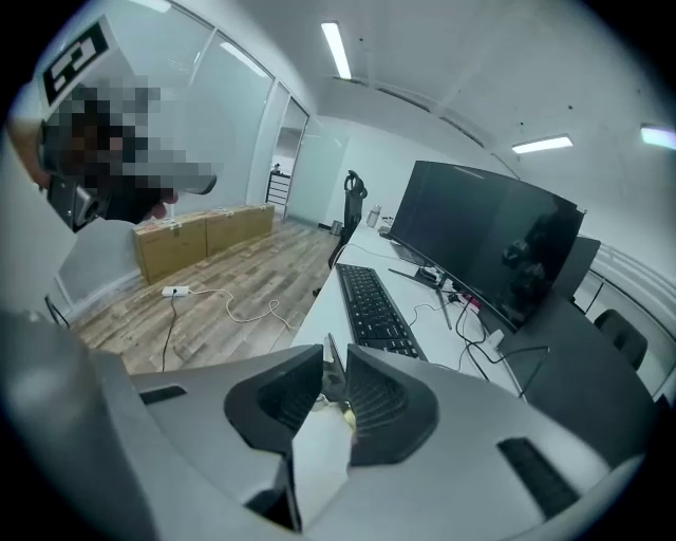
Prompt: Say whether the surface at <284, 200> is located less than 7000 mm from the camera that shot this. (Y/N)
Response: Y.

Prompt: What's the range from the camera to the surface at <466, 255>? (Unit: mm) A rough figure will do. Answer in a sentence.
Response: The surface at <466, 255> has a depth from the camera of 417 mm.

Prompt: Is distance camera to the surface at <429, 291> smaller than 250 mm? (Y/N)
Response: N.

